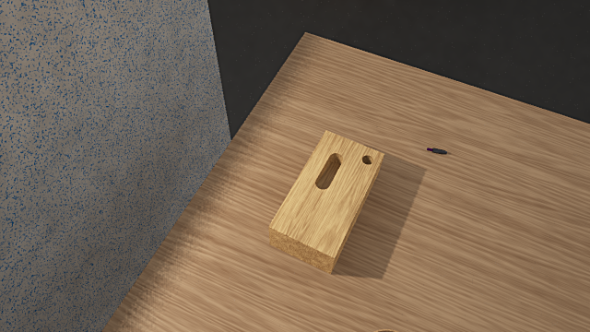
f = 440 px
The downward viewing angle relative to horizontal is 57 degrees.
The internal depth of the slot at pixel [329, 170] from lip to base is 3 cm.
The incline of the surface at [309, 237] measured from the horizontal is 0 degrees.
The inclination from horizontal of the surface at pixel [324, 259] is 90 degrees.
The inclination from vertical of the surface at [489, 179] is 90 degrees.
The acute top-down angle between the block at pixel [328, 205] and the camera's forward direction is 25 degrees.
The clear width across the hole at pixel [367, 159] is 2 cm.
